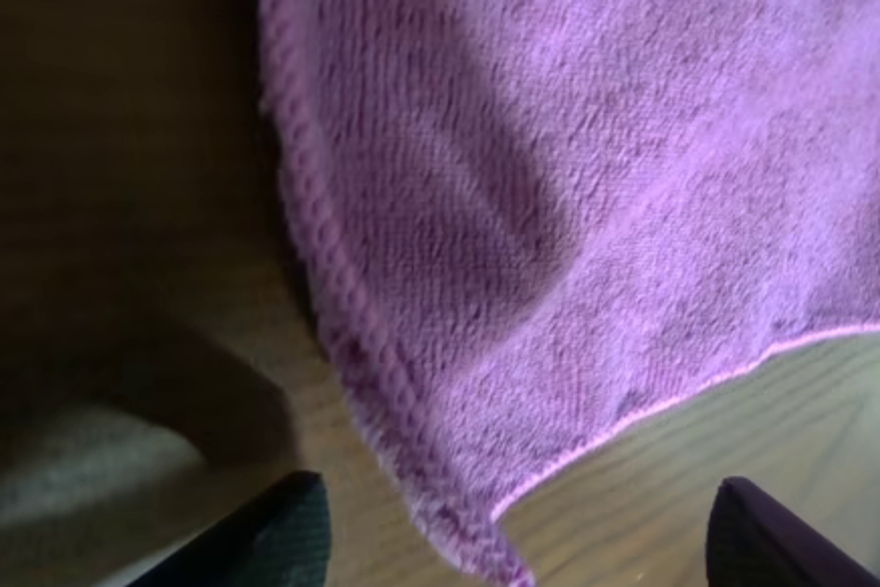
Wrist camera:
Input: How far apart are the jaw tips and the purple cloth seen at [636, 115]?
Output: about 79 millimeters
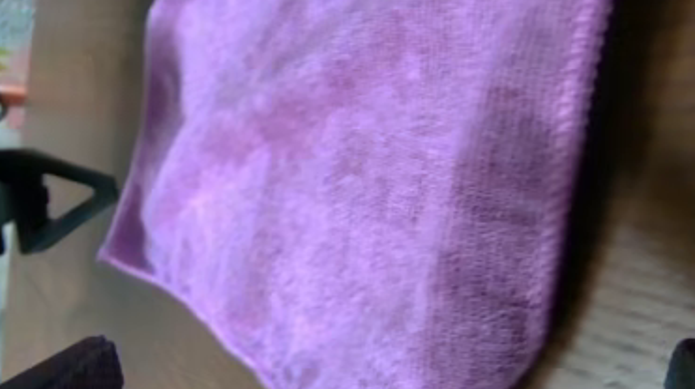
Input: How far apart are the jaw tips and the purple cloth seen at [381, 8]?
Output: about 109 millimeters
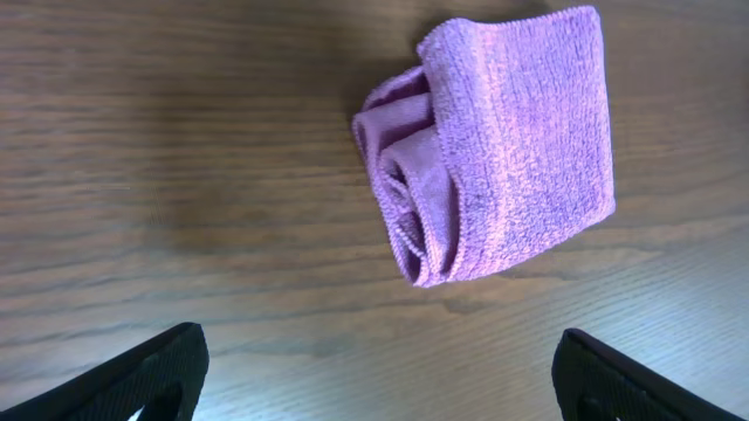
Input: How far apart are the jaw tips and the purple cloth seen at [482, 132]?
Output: about 128 millimeters
